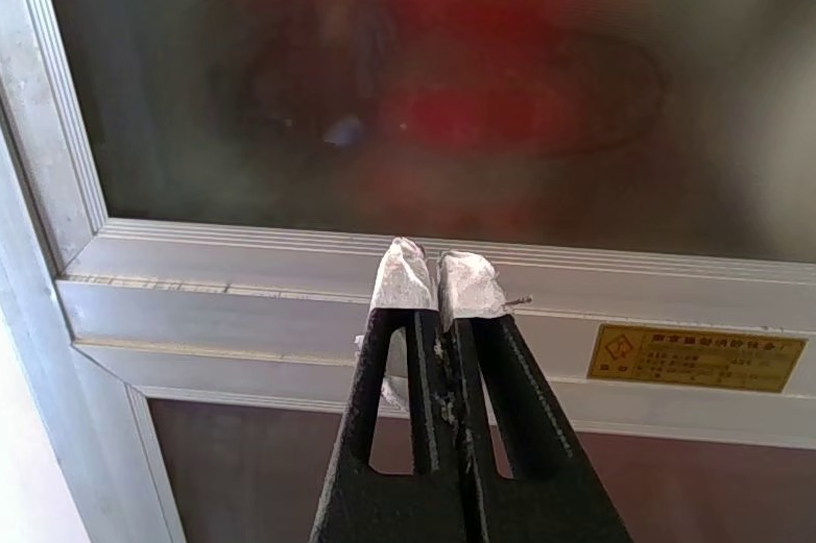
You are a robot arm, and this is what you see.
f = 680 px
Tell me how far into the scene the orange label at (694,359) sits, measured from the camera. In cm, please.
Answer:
32
